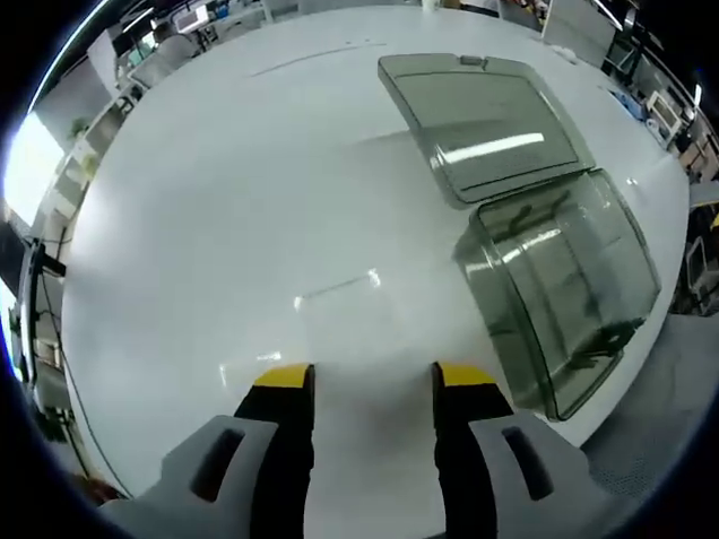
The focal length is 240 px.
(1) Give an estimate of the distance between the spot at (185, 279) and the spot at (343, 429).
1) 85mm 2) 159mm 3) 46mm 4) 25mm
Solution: 2
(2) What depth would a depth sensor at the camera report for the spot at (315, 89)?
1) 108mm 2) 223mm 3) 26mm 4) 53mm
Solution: 2
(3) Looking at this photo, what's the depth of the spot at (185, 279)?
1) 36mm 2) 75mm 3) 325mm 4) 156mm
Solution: 4
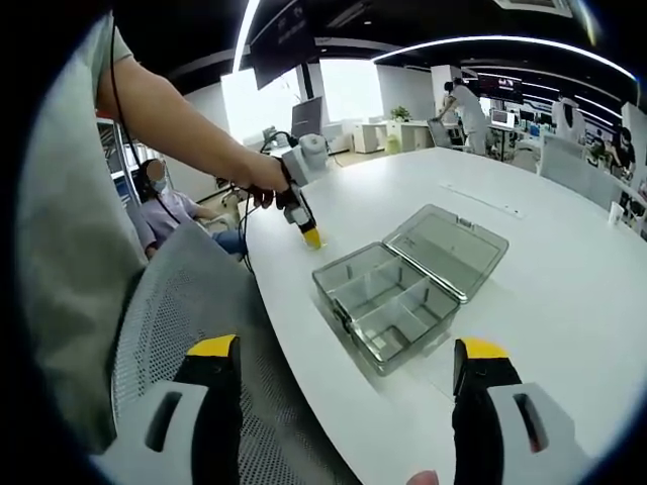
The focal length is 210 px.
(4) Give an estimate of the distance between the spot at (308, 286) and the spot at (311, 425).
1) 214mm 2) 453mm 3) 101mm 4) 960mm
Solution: 1
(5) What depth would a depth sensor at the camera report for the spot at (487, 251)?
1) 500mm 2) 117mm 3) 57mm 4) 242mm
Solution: 4
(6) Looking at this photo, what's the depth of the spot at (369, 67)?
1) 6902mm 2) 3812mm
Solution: 2
